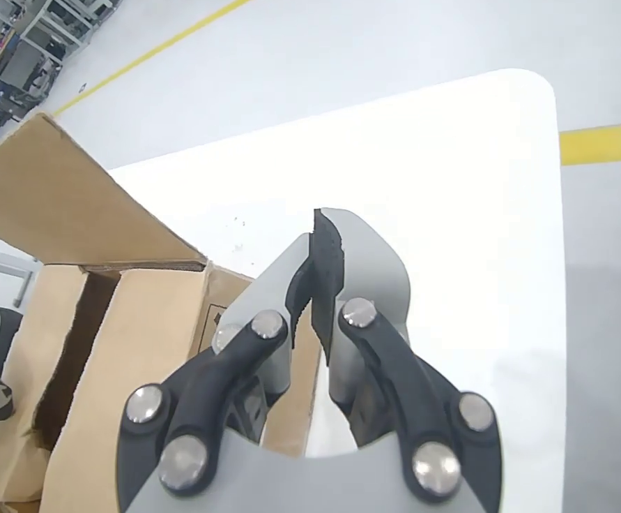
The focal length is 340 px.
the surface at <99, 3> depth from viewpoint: 3.788 meters.
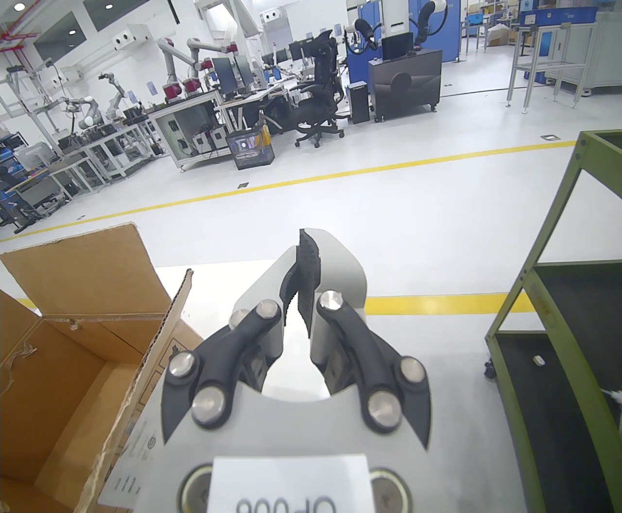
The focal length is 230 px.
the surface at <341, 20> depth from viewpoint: 4.690 meters.
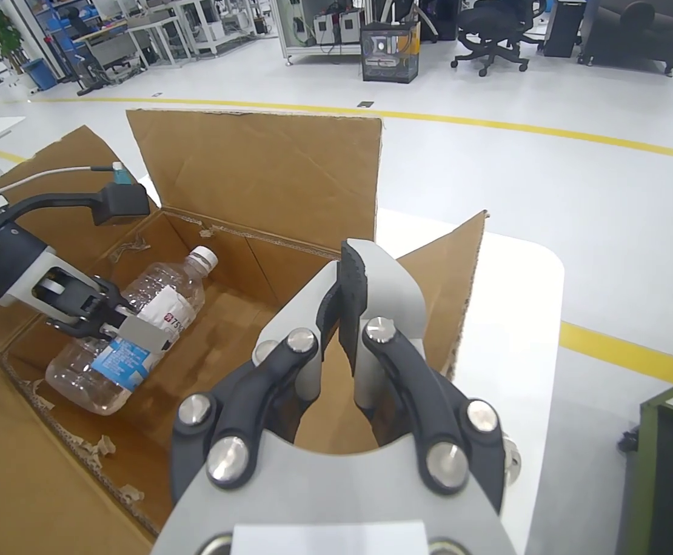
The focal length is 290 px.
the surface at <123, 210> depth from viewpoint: 0.266 meters.
